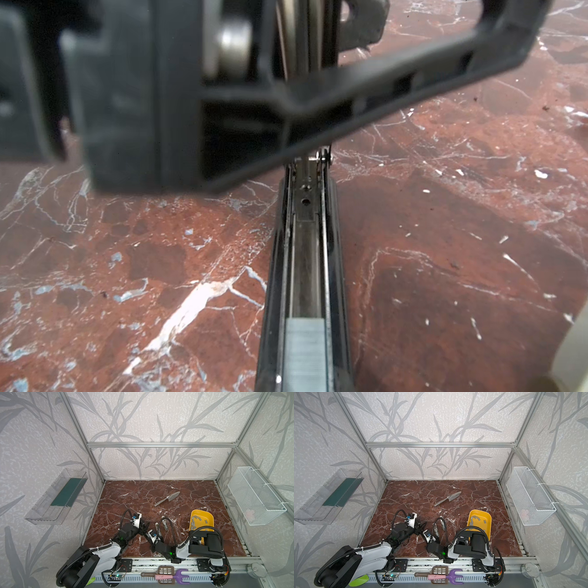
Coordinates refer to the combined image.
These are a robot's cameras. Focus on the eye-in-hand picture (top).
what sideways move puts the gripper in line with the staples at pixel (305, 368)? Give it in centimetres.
right by 0.2cm
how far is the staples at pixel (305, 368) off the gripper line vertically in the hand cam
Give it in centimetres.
up by 1.8cm
